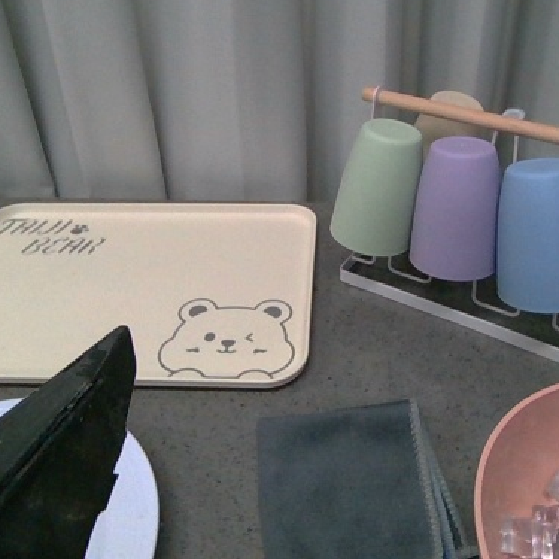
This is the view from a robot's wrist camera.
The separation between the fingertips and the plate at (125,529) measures 33 centimeters.
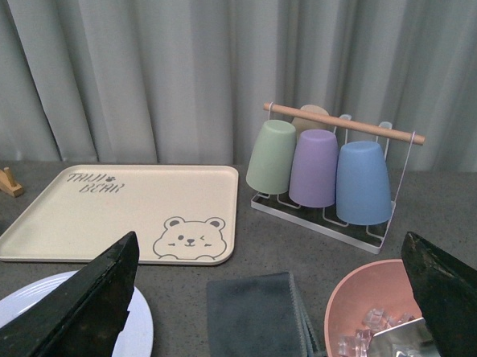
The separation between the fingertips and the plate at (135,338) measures 33 centimeters.
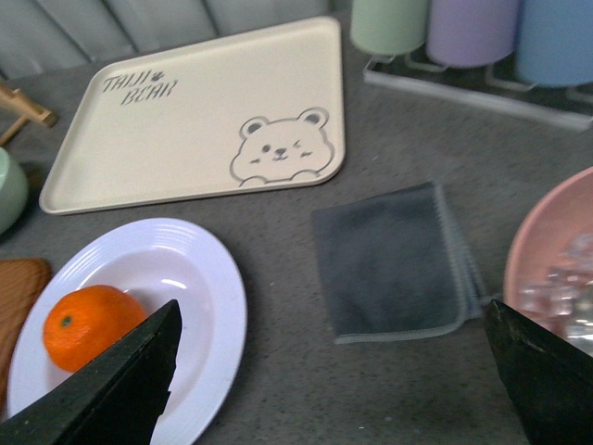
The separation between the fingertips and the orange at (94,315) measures 25 centimeters.
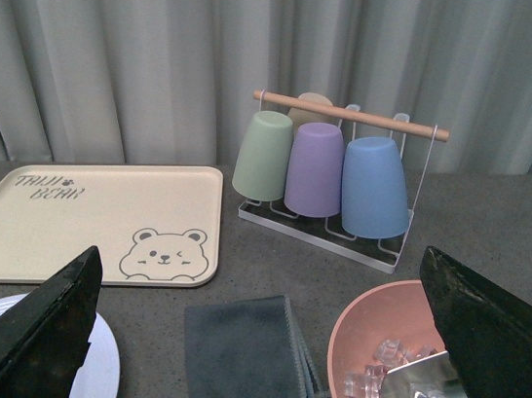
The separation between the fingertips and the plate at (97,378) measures 33 centimeters.
